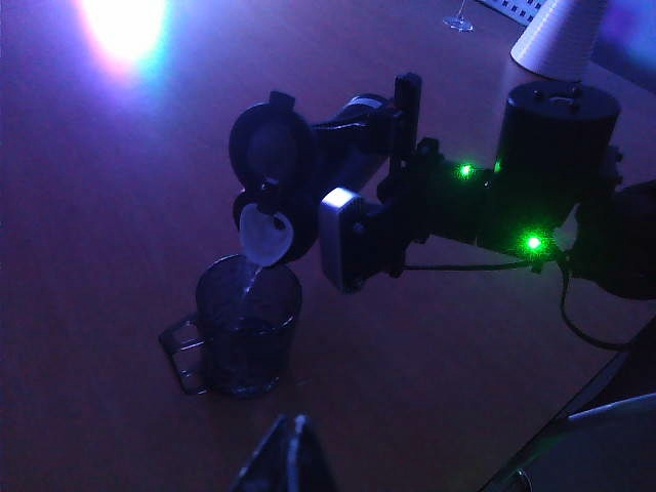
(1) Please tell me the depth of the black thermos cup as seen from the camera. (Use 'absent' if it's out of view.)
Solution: 34.5 cm
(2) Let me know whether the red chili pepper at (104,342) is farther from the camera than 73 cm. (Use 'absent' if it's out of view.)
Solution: absent
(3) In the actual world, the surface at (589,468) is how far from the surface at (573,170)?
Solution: 110.8 cm
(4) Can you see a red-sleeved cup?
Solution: No
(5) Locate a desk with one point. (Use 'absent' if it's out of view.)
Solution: (431,350)
